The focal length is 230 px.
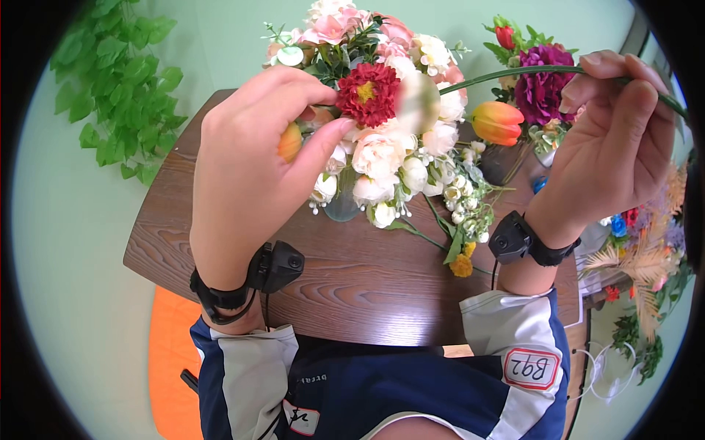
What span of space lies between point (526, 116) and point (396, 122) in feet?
0.793

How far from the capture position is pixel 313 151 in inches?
4.85

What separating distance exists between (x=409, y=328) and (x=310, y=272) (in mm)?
188

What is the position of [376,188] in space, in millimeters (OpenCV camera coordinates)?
(12, -20, 157)

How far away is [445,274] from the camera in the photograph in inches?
14.84

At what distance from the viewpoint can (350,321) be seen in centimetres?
32.7

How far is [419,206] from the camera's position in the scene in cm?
43.0

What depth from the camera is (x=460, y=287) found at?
14.46 inches

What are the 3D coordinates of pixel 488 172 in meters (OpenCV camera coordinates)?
(0.313, -0.108, 0.476)

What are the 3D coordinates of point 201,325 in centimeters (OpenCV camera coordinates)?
(-19.8, 13.6, 20.6)

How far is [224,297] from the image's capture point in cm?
14.3

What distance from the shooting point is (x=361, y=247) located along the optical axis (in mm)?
379

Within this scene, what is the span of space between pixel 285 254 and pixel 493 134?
20.3 centimetres

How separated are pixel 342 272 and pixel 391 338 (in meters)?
0.136

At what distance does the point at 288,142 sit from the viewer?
0.423 feet

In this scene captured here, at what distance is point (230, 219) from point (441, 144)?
6.30 inches

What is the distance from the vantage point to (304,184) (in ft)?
0.405

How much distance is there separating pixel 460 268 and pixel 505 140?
24.5 cm
